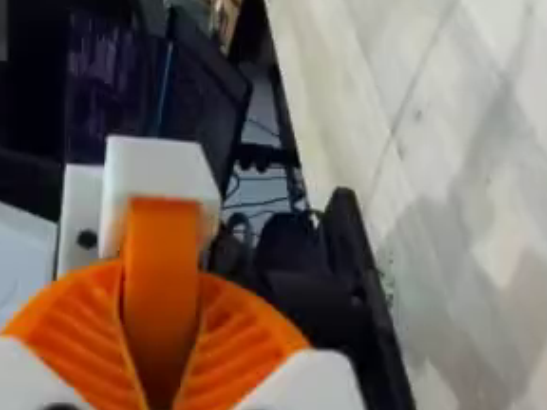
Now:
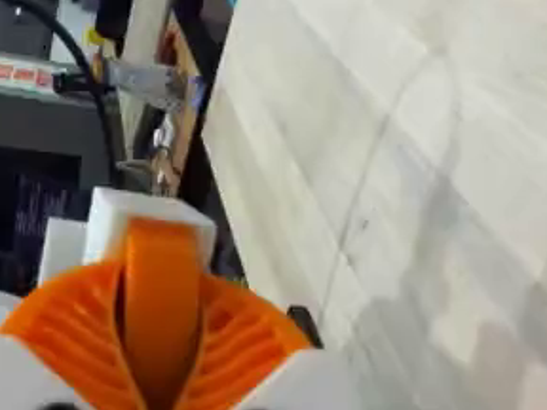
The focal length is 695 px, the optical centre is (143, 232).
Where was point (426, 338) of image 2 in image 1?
[467, 251]
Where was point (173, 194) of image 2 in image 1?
[230, 32]
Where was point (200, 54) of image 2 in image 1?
out of view
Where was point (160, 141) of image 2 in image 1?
out of view
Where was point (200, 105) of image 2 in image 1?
out of view
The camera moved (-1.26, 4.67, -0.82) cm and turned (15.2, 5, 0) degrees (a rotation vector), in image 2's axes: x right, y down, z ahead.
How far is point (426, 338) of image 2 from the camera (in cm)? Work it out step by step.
Match in image 1: (467, 251)
Lens distortion: small
Without the rotation = (467, 251) rotated by (-15.2, -5, 0) degrees = (408, 437)
Shift in y = 437 − 338 = 99 px
Pixels from centre = 437 − 232 = 205 px
Depth = (focal length × move down − pixels from centre × move ahead) / shift = (695 × 4.67 − 205 × (-0.82)) / 99 = (3245.65 − (-168.1)) / 99 = 3413.75 / 99 = 34.5 cm
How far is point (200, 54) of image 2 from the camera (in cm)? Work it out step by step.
Match in image 1: out of view, so can't triangulate
Depth ≈ 148.8 cm
